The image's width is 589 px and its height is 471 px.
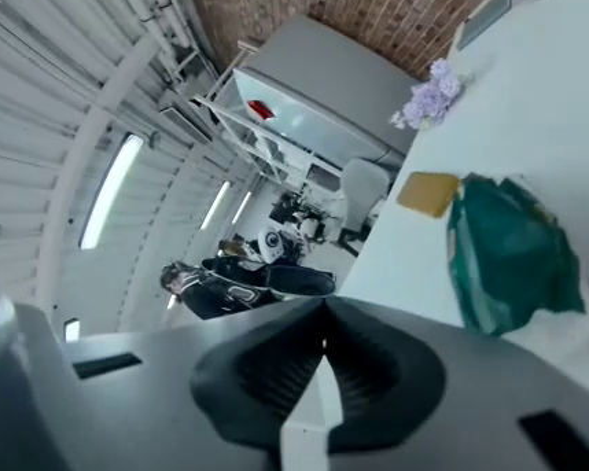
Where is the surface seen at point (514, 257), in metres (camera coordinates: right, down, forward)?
(0.144, 0.023, 0.095)

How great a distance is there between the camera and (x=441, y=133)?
34.2 centimetres

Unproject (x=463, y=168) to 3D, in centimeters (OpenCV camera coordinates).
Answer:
(27.4, -10.0, 25.6)

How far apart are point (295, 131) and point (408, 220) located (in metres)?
1.00

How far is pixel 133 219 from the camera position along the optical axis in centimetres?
275.1

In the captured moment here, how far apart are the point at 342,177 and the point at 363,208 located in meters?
0.23

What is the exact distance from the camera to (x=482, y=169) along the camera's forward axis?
21.4 cm

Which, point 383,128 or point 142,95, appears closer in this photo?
point 383,128

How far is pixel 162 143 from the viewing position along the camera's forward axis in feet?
8.10

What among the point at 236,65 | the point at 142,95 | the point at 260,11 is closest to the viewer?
the point at 260,11

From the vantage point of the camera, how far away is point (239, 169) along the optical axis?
4774 mm

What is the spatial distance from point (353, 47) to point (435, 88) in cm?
83.5

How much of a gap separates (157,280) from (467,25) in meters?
5.50

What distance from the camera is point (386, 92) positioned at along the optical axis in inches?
32.11

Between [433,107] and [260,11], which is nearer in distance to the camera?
[433,107]

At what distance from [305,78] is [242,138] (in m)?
1.55

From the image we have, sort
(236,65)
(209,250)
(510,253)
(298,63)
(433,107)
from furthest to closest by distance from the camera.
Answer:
(209,250) → (236,65) → (298,63) → (433,107) → (510,253)

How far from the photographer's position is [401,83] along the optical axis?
2.661 ft

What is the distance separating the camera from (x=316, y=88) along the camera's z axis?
0.81 metres

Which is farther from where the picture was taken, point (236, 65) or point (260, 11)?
point (236, 65)

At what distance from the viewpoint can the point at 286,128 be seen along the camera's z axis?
1174 millimetres

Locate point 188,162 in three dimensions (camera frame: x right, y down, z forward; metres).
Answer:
(-1.820, -1.155, 3.222)

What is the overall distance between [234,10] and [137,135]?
1.37 meters
